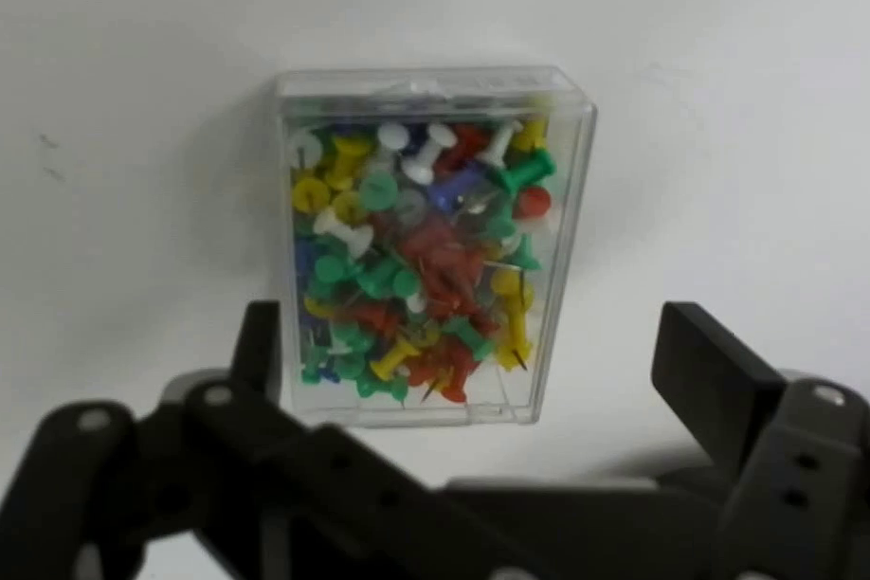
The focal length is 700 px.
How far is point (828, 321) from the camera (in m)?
0.208
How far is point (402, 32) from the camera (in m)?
0.159
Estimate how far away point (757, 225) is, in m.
0.189
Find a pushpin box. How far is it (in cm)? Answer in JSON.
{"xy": [432, 172], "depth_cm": 15.6}
